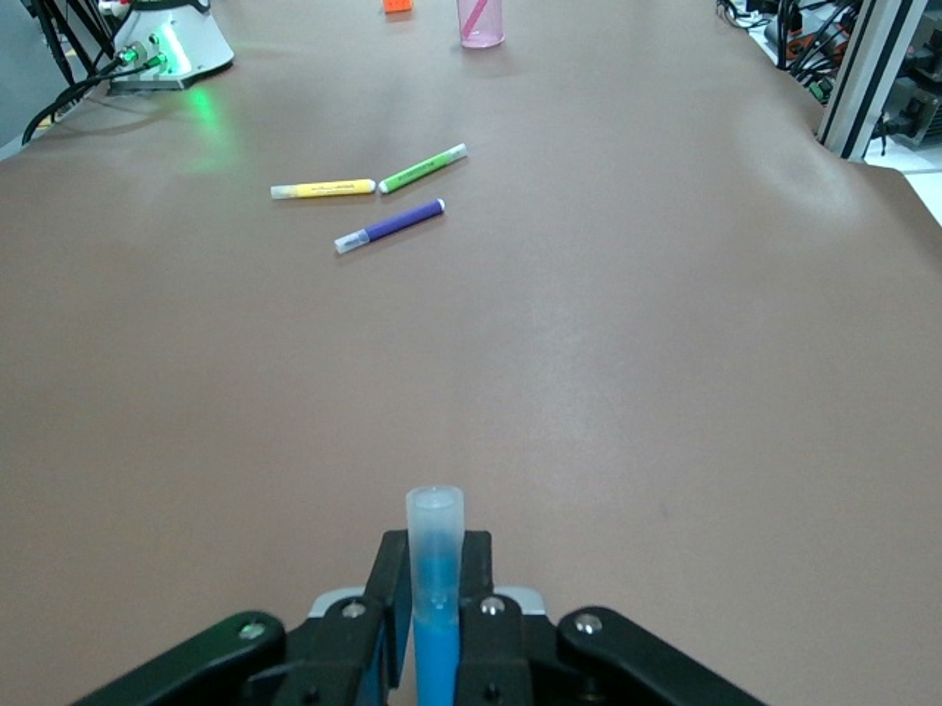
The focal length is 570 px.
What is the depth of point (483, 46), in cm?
103.8
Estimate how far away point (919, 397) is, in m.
0.413
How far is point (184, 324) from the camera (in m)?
0.552
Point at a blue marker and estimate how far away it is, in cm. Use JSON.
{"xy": [433, 209], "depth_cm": 63.8}
